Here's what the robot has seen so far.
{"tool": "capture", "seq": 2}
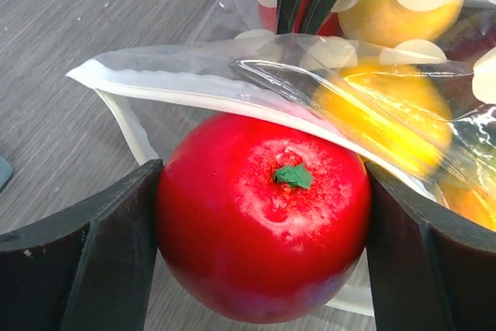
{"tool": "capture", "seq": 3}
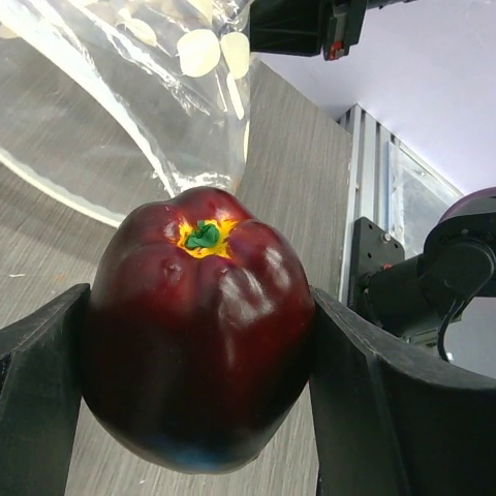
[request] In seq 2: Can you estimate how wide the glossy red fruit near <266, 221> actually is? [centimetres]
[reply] around 7 cm
